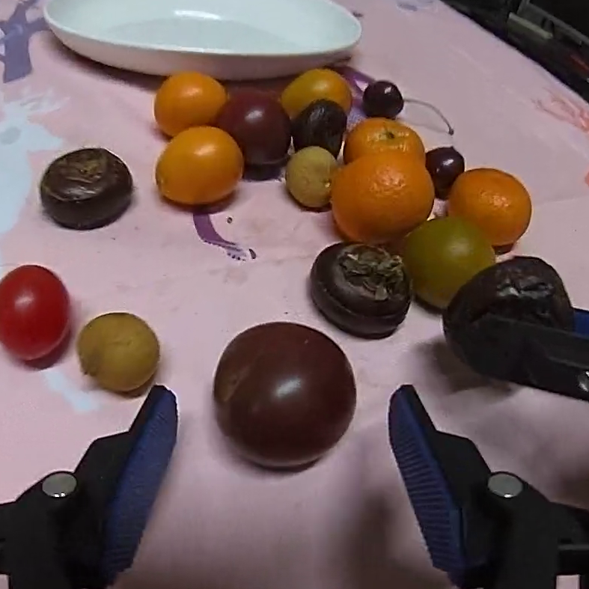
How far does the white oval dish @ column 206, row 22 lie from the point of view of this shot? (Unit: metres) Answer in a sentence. The z-distance from the camera to the white oval dish @ column 206, row 22 is 0.356 metres.
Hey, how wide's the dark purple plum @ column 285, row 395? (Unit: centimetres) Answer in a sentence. The dark purple plum @ column 285, row 395 is roughly 3.9 centimetres across.
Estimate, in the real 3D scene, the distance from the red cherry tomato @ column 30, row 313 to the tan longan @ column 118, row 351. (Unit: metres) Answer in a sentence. The tan longan @ column 118, row 351 lies at a distance from the red cherry tomato @ column 30, row 313 of about 0.032 metres.
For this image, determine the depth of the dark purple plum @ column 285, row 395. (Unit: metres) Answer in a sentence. Relative to the camera, the dark purple plum @ column 285, row 395 sits at a depth of 0.115 metres.
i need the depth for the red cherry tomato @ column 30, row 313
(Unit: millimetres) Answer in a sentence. The red cherry tomato @ column 30, row 313 sits 127 millimetres from the camera.
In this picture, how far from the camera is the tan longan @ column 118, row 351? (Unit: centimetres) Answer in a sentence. Seen from the camera, the tan longan @ column 118, row 351 lies at a depth of 12.8 centimetres.
